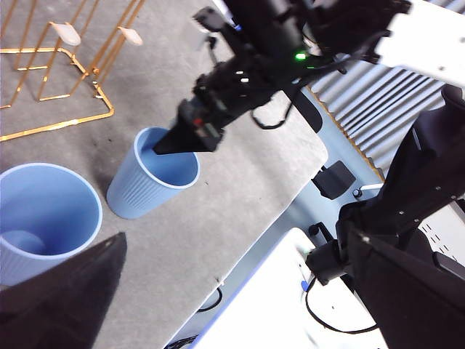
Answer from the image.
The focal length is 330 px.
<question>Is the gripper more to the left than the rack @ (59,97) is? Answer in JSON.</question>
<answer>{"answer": false}</answer>
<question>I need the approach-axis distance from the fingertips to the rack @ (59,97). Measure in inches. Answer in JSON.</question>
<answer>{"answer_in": 13.8}</answer>
